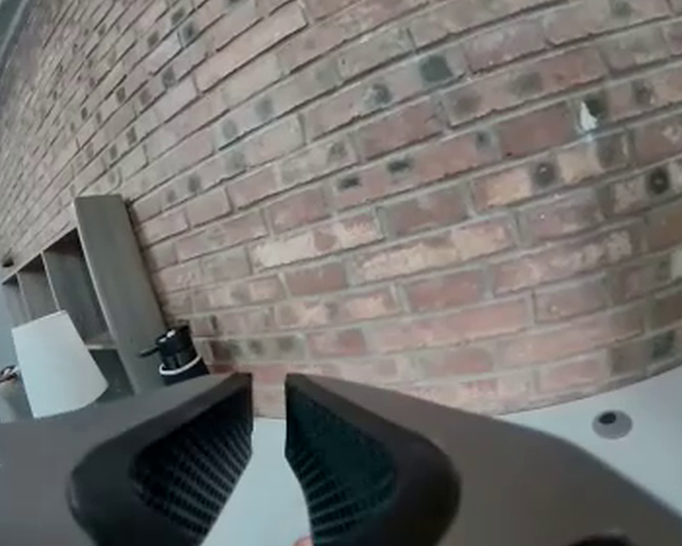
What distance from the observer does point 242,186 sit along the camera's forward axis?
47.4cm

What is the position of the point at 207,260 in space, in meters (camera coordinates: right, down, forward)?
(-0.264, -0.021, 0.543)

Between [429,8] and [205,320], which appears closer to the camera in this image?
[429,8]

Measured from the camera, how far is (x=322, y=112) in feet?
1.315

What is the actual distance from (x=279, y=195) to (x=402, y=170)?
197 mm

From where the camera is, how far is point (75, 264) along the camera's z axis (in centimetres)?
60.5

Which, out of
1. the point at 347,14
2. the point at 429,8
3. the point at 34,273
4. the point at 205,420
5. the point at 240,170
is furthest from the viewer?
the point at 34,273

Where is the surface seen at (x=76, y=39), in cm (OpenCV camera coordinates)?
(-75.8, -69.7, 47.7)

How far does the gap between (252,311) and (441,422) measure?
1.661 feet

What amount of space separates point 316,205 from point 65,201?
2.901ft

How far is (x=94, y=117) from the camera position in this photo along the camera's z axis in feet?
1.751

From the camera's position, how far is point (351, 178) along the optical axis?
423 millimetres

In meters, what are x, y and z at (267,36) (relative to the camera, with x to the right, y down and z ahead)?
(-0.101, -0.388, 0.380)

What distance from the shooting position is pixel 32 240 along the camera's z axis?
836mm

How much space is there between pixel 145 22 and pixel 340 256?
0.680 meters

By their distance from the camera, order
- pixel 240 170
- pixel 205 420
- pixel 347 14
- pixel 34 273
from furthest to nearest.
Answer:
1. pixel 34 273
2. pixel 240 170
3. pixel 347 14
4. pixel 205 420

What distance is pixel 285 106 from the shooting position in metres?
0.413

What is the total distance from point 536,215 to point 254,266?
44.7 cm

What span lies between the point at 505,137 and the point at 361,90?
0.675 ft

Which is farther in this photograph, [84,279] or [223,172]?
[84,279]

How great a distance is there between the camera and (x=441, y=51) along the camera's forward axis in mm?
336

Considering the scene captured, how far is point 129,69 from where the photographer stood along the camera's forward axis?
18.24 inches

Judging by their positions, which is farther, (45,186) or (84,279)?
(45,186)
